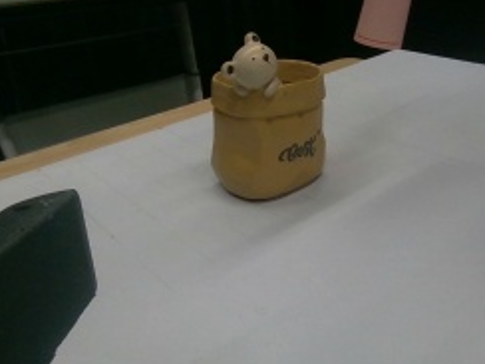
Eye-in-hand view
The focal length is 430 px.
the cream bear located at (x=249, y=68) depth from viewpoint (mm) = 249
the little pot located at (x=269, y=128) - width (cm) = 7.4
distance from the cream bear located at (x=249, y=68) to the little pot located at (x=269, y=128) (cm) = 4.0
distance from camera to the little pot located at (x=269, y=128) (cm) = 27.6
